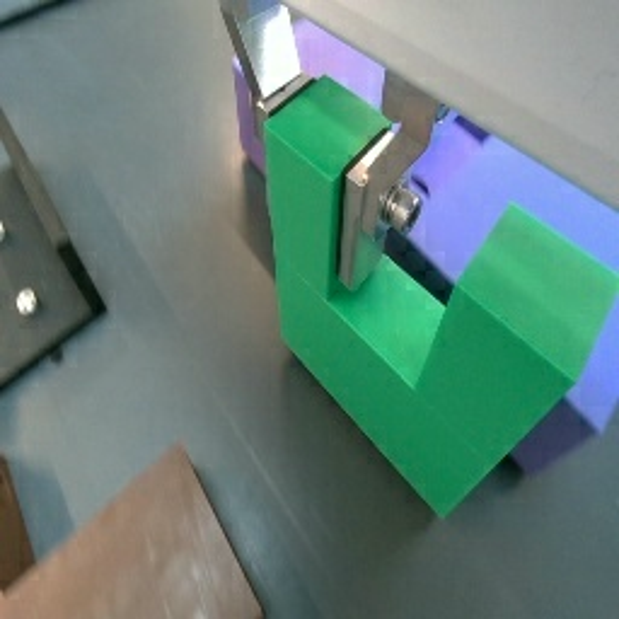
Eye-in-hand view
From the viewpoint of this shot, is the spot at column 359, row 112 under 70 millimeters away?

no

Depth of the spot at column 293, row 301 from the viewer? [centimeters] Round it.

17 centimeters

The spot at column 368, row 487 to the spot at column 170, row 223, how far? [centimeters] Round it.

17 centimeters

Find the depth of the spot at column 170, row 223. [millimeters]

243 millimeters

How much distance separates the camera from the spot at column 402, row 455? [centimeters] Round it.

16 centimeters

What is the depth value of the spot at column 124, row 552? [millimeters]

138 millimeters

